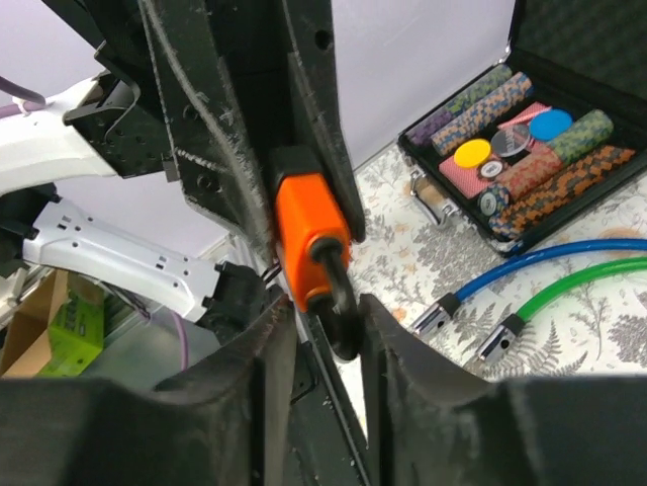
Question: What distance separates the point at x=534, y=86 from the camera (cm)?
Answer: 60.3 cm

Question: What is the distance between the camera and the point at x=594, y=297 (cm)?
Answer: 42.6 cm

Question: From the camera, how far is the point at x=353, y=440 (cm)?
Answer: 47.4 cm

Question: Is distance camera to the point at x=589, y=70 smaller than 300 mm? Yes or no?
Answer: no

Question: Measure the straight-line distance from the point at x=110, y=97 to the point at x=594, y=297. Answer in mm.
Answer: 457 mm

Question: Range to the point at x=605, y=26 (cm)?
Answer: 50.5 cm

